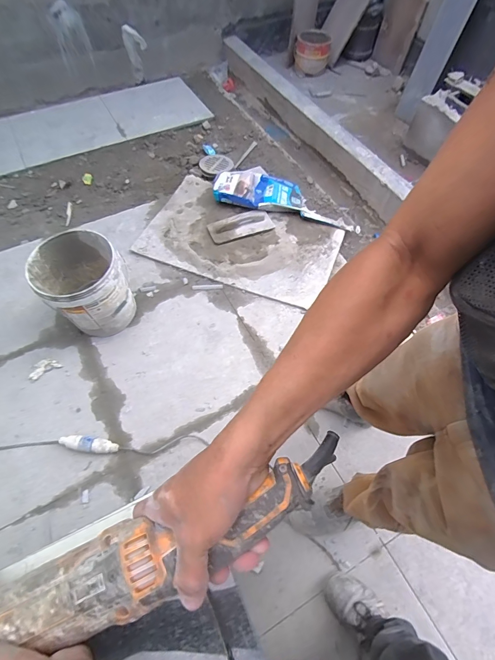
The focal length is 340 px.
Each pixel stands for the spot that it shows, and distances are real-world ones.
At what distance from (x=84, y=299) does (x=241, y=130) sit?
1.607m

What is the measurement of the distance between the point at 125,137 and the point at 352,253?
1495mm

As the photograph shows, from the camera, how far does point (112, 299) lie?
1.184 m

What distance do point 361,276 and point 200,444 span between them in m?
0.981

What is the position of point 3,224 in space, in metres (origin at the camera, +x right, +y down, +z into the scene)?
(-1.183, -0.514, 1.633)

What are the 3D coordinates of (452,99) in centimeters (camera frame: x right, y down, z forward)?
(124.3, -139.7, 204.2)

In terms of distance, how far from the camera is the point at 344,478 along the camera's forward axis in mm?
1097

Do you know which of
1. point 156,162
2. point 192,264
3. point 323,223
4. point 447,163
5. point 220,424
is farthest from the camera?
point 156,162

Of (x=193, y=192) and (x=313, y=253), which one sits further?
(x=193, y=192)

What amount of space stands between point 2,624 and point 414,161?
273.8 cm

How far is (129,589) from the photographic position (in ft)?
0.805

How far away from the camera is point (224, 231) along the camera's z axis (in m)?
1.608

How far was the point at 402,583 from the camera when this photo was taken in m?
0.954

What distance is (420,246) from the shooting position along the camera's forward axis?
27.4 centimetres

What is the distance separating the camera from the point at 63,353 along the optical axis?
1.271 metres

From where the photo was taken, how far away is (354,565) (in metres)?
0.967

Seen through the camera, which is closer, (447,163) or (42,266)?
(447,163)

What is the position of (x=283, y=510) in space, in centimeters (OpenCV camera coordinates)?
(2.9, 14.3, 26.6)

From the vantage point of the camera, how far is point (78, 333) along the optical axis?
4.303ft

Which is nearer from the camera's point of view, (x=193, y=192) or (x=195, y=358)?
(x=195, y=358)

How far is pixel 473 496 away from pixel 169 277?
4.282 feet

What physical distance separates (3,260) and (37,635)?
1641 mm

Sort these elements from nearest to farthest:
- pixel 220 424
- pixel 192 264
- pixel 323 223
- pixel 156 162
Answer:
pixel 220 424 < pixel 192 264 < pixel 323 223 < pixel 156 162
